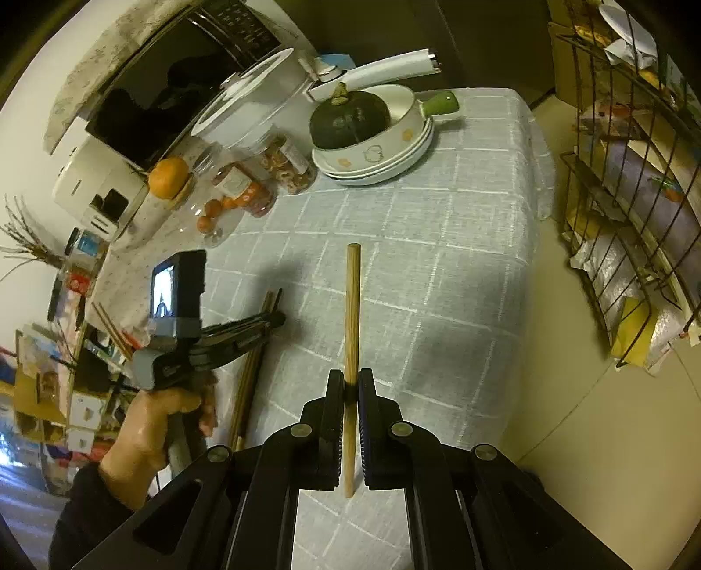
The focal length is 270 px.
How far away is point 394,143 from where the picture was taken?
10.59 inches

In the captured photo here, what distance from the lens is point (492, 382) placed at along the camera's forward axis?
0.613 ft

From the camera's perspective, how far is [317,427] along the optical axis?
0.080 m

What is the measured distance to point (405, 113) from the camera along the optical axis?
0.264 metres

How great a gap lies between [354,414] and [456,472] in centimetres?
6.4

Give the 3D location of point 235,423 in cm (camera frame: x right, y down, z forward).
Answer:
(-14.5, 17.0, 28.4)

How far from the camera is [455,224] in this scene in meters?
0.257

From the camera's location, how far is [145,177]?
1.813ft

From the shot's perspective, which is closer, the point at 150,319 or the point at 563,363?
the point at 150,319

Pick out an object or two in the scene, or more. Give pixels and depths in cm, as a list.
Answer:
- wooden chopstick [352,307]: 12.8 cm

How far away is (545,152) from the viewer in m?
0.333

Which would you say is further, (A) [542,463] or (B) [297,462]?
(A) [542,463]

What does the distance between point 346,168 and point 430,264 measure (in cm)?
15.1

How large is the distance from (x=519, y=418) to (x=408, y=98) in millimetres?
498

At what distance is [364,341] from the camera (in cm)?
25.7

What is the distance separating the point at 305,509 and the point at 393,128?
16.36 inches

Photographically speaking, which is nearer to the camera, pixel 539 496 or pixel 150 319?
pixel 539 496

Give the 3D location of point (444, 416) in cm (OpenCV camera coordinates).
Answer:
(7.8, 10.7, 19.4)
